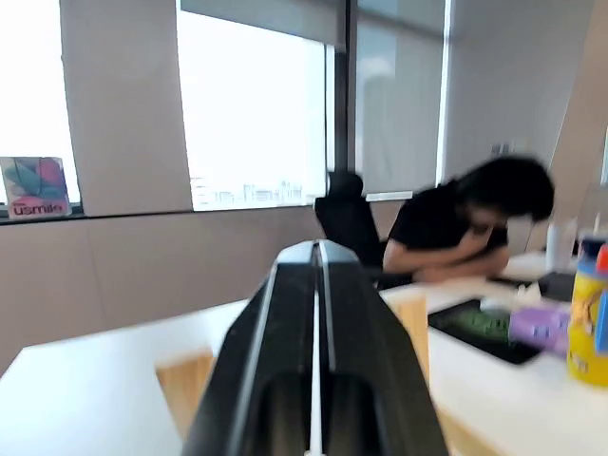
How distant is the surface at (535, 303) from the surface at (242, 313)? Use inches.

~34.4 in

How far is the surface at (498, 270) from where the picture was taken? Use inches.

I'd estimate 39.5 in.

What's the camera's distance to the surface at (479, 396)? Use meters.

Its depth is about 0.450 m.

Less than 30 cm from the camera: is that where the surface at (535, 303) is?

No.

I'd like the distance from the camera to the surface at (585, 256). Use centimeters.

Estimated at 45.8 cm.

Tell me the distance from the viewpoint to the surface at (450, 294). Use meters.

That's 0.857 m.

